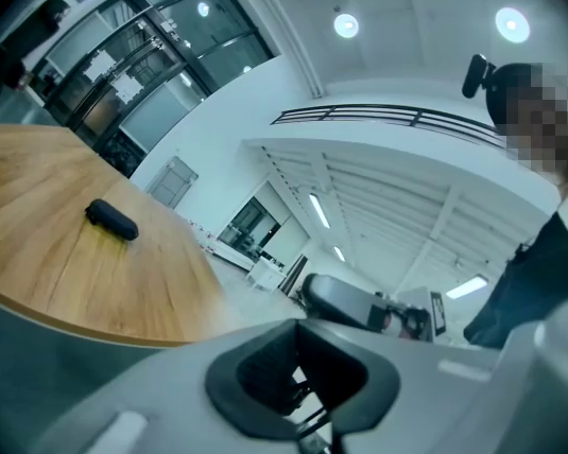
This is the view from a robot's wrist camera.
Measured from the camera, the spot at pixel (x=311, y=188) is 3.35 metres away.
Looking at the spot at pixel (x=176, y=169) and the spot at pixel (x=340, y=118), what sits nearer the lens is the spot at pixel (x=340, y=118).
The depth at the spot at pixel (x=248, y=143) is 3.17 metres.
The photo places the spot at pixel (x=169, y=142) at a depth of 2.44 metres.
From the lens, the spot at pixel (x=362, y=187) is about 2.19 metres away.
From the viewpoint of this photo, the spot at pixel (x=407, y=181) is 1.52 metres away.
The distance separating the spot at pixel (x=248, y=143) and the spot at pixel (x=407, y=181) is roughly 2.95 metres.
